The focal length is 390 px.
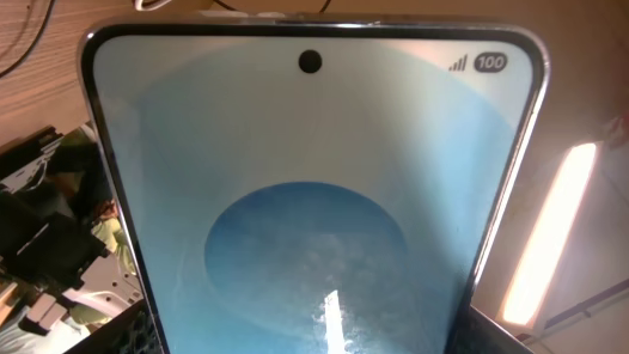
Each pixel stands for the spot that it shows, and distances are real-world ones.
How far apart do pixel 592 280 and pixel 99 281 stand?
2999mm

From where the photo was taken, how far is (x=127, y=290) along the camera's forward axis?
478 mm

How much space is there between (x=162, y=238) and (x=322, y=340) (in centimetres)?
4.2

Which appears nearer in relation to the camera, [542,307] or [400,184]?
[400,184]

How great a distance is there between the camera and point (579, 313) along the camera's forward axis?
8.323 ft

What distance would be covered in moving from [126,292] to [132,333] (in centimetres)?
46.2

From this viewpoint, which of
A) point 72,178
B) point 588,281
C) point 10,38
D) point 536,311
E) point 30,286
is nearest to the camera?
point 10,38

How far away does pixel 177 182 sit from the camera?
2.68 inches

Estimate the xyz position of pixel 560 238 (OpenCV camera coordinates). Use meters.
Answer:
(1.482, 0.372, 2.353)

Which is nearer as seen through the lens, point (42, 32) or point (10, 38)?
point (10, 38)

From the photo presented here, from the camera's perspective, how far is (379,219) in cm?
7.1

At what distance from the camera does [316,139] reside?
64 millimetres

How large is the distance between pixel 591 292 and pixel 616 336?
0.276m

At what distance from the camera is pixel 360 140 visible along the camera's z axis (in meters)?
0.064

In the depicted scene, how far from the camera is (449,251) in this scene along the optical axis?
0.075 m

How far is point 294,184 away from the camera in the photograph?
0.068 meters

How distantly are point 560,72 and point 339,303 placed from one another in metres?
0.934

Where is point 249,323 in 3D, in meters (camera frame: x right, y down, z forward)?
(-0.014, 0.032, 0.084)

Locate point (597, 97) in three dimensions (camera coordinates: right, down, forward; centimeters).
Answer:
(60.9, -17.1, 84.5)

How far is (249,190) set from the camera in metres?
0.069

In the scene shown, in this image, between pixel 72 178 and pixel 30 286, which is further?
pixel 72 178

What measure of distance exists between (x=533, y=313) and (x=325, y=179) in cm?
273.6

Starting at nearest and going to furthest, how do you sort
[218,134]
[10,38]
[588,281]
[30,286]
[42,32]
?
[218,134] → [10,38] → [42,32] → [30,286] → [588,281]
